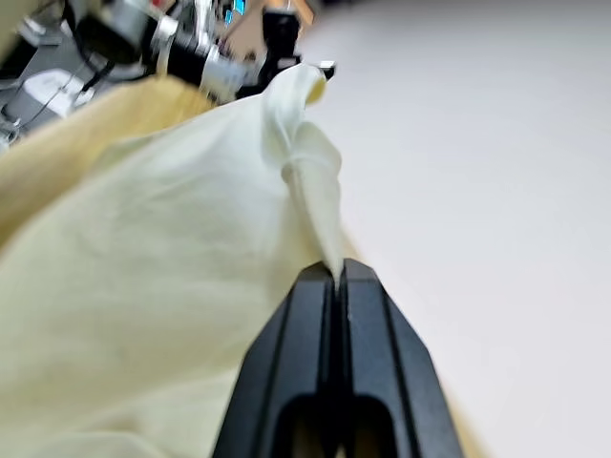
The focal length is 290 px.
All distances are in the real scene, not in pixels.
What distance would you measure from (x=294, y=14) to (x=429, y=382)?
1.319ft

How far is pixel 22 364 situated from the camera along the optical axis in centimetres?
17.7

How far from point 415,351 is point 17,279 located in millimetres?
267

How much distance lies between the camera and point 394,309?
0.069m

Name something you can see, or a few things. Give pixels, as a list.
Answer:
- T-shirt (162, 266)

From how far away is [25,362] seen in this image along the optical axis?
178mm

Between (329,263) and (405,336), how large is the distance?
3.0 cm

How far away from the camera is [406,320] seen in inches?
2.67

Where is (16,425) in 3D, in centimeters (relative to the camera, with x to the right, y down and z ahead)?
(-17.4, 10.6, 16.4)

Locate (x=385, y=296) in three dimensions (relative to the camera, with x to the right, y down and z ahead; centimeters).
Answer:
(1.8, 1.3, 7.1)

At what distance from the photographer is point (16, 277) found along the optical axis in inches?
7.93

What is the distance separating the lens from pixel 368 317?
0.219ft

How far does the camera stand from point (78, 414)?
6.69 inches

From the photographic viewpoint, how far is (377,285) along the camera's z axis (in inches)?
2.90
